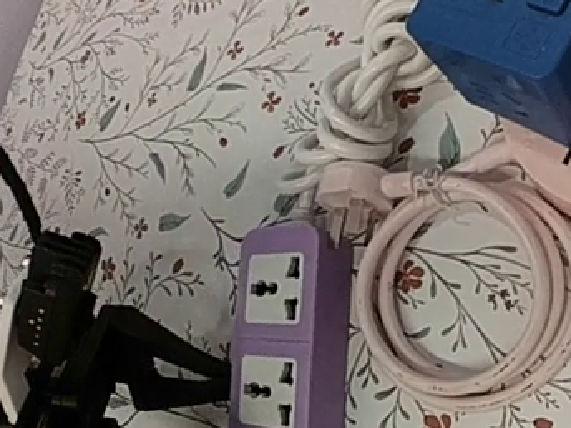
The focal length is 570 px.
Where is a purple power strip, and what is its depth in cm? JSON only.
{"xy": [292, 307], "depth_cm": 26.6}
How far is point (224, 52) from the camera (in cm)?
36.4
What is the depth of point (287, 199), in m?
0.312
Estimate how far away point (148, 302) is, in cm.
36.7
